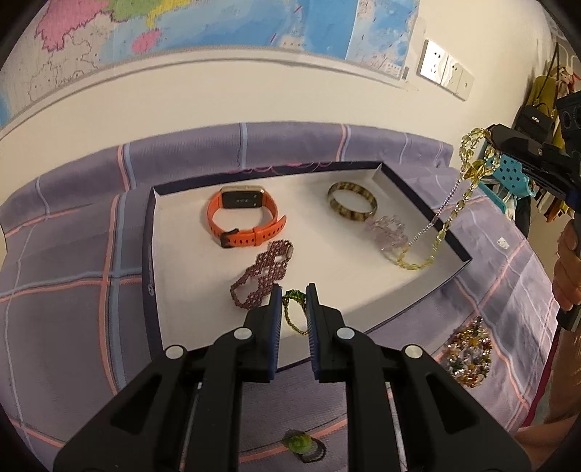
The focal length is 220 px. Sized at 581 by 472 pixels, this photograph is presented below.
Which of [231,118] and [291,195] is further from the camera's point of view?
[231,118]

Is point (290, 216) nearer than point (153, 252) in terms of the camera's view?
No

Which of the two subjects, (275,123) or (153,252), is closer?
(153,252)

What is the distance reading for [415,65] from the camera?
285mm

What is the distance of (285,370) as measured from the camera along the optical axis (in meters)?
0.129

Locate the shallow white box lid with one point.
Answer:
[429,287]

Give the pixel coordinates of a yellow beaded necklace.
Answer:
(454,214)

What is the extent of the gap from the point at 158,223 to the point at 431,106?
0.563m

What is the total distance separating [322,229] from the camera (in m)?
0.220

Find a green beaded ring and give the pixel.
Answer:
[301,445]

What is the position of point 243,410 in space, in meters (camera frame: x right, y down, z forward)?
(-0.030, 0.110, 0.106)

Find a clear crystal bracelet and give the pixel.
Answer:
(389, 232)

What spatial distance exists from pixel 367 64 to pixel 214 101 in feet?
0.807

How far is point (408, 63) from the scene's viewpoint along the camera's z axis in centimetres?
27.9

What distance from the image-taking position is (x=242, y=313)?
0.151 metres

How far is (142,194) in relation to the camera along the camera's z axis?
209 mm

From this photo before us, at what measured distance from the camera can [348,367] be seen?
0.065 metres

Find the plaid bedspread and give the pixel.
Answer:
(73, 291)

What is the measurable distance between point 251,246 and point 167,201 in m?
0.102

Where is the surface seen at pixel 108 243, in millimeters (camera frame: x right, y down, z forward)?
(-177, 9, 161)

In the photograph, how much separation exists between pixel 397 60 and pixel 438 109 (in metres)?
0.203

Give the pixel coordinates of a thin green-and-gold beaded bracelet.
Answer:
(292,320)

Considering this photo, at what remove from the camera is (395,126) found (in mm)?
386
